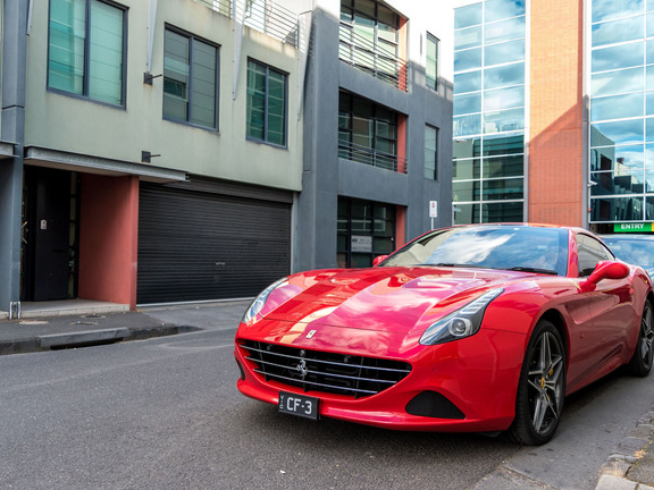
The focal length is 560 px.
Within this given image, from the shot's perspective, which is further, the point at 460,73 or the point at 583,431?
the point at 460,73

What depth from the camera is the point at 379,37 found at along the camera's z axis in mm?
19133

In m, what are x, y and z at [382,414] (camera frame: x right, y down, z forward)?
(0.30, 0.92, 3.02)

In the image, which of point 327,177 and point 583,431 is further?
point 327,177

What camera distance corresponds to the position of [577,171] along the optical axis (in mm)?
30547

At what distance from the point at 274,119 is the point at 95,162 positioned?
5.82 metres

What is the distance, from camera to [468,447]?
135 inches

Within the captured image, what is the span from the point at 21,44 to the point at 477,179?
27.4m

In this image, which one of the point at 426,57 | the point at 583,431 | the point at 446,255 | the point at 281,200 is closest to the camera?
the point at 583,431

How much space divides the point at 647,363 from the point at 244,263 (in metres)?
10.1

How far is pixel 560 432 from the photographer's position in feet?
12.5

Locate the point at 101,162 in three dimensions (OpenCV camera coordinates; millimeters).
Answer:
(-4063, -1485, 10220)

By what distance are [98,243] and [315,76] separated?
740cm

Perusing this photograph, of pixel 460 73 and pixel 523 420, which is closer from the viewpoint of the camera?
pixel 523 420

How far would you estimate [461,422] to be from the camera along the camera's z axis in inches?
120

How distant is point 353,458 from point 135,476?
1.19 metres

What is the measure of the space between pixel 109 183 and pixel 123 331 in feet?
14.2

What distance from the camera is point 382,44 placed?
19.2 m

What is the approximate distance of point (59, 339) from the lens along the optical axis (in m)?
7.72

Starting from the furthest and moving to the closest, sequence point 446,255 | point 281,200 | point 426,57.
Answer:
point 426,57 → point 281,200 → point 446,255

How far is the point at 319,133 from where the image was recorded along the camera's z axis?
15.6 metres

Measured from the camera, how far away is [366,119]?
732 inches

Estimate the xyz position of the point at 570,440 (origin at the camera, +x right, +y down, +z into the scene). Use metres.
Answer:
(1.61, 1.30, 3.67)
